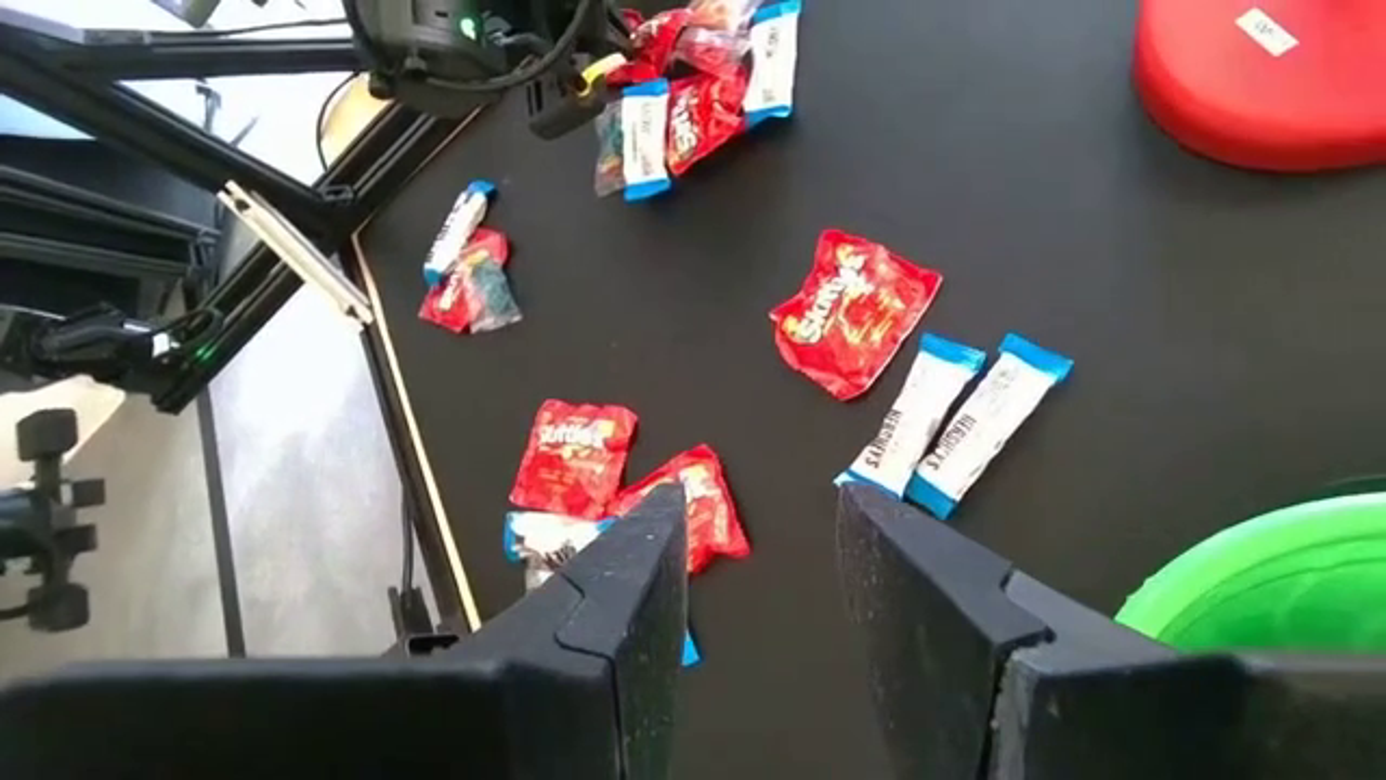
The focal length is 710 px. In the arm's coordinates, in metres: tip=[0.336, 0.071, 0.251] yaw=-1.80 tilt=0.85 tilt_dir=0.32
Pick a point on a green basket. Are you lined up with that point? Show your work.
Green basket: at (1278, 588)
Going straight down, the gripper lands at: (1017, 592)
Error right in the picture ≈ 0.084 m
Error up in the picture ≈ -0.005 m
Picture right, in the arm's axes = (cos(yaw), sin(yaw)) = (cos(-1.80), sin(-1.80)) = (-0.227, -0.974)
Picture up, in the arm's axes = (-sin(yaw), cos(yaw)) = (0.974, -0.227)
Move = error right × picture right + error up × picture up = 0.084 × (-0.227, -0.974) + (-0.005) × (0.974, -0.227) = (-0.024, -0.081) m
Target = tip + move = (0.336, 0.071) + (-0.024, -0.081) = (0.312, -0.010) m
Length of the move = √((-0.024)² + (-0.081)²) = 0.084 m
Lined up (within 0.02 m)? 0.084 ≥ 0.02, so no
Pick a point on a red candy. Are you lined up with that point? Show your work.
Red candy: at (845, 323)
Going straight down, the gripper lands at: (1017, 592)
Error right in the picture ≈ -0.067 m
Error up in the picture ≈ 0.142 m
Picture right, in the arm's axes = (cos(yaw), sin(yaw)) = (cos(-1.80), sin(-1.80)) = (-0.227, -0.974)
Picture up, in the arm's axes = (-sin(yaw), cos(yaw)) = (0.974, -0.227)
Move = error right × picture right + error up × picture up = -0.067 × (-0.227, -0.974) + 0.142 × (0.974, -0.227) = (0.154, 0.033) m
Target = tip + move = (0.336, 0.071) + (0.154, 0.033) = (0.490, 0.104) m
Length of the move = √(0.154² + 0.033²) = 0.157 m
Lined up (within 0.02 m)? 0.157 ≥ 0.02, so no
